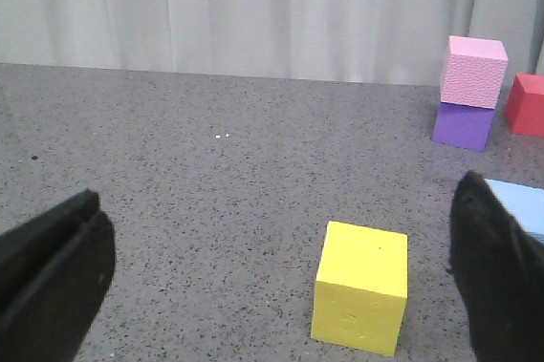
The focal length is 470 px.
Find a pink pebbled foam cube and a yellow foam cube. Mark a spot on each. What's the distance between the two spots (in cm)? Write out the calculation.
Pink pebbled foam cube: at (475, 62), depth ~ 51.4 cm
Yellow foam cube: at (362, 274), depth ~ 31.7 cm
Gap in the image plane ~ 22.8 cm
Depth gap = 51.4 - 31.7 = 19.7 cm
Distance = sqrt(gap in the image plane**2 + depth gap**2) = sqrt(22.8**2 + 19.7**2) = 30.1 cm
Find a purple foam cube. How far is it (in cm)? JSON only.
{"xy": [462, 126], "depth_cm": 56.0}
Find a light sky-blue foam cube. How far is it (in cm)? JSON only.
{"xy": [526, 202], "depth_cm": 39.3}
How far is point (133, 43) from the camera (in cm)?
72.3
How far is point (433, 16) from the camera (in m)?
0.678
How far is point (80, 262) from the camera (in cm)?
8.1
